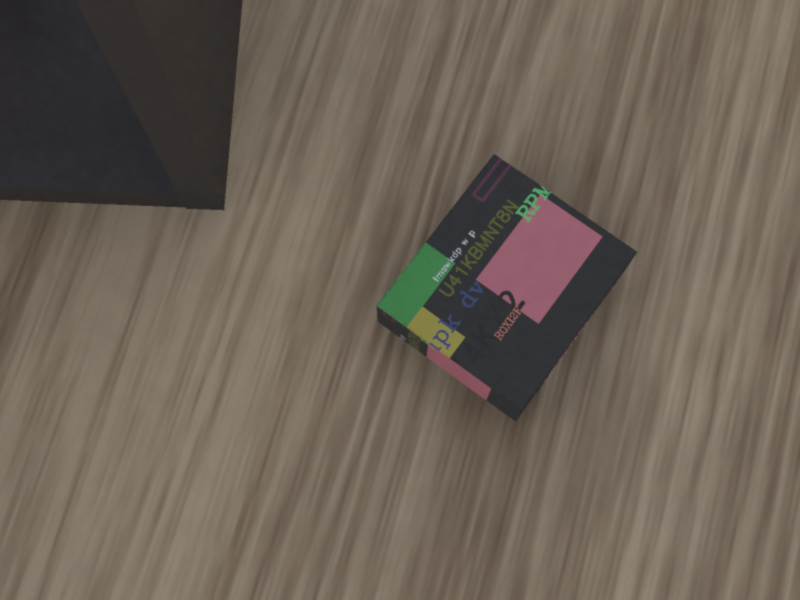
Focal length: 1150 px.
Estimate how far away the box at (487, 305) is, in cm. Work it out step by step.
Actual span ≈ 8.4 cm
Opposite edges: (442, 368), (563, 201)
Span in the image = √((563 − 442)² + (368 − 201)²) = 206 px
Depth = focal length × actual span / span in the image = 1150 × 8.4 / 206 = 46.9 cm
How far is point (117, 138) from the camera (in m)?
0.489
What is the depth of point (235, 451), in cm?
47.1
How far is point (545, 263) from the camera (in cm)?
46.3
